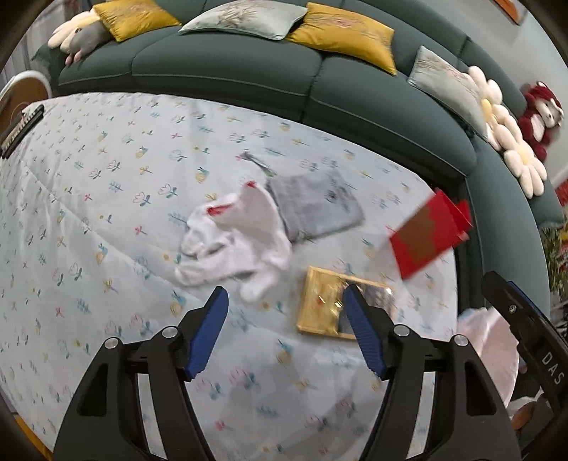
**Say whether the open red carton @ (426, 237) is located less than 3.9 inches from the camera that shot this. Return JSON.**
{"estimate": false}

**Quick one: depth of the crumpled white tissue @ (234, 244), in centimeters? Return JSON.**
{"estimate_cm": 19.3}

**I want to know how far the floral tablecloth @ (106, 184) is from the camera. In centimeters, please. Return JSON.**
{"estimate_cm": 18.8}

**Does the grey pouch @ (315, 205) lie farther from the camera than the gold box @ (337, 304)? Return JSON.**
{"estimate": true}

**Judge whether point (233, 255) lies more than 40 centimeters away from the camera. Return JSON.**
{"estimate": false}

